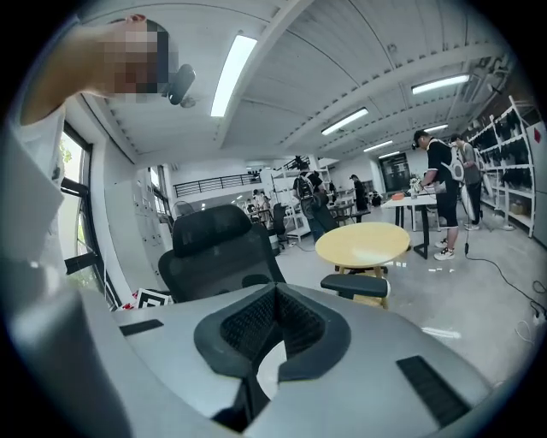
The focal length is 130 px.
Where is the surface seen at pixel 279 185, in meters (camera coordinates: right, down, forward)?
(0.110, -1.005, 3.618)

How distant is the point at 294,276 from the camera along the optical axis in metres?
1.720

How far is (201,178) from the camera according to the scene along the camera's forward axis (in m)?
5.176

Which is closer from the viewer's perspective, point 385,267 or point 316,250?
point 316,250

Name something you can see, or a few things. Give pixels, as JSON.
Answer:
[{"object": "cushion", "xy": [267, 375]}]

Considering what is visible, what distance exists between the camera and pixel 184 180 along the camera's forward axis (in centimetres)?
504.5

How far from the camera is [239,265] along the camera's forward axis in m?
0.543

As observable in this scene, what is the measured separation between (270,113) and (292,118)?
1.903 feet

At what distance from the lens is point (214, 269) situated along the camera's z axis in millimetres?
489

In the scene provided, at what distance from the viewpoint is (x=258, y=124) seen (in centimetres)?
238.5

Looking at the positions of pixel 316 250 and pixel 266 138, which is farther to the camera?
pixel 266 138

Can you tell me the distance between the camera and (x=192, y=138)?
2.141 meters

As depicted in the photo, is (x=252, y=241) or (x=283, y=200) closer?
(x=252, y=241)

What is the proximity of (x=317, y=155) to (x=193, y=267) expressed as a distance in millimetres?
4796

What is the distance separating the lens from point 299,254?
2415 millimetres

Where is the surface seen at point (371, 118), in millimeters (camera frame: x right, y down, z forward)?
(2556, -2731, 2436)

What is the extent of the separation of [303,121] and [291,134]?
22.06 inches

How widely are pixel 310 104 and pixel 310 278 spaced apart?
3061mm
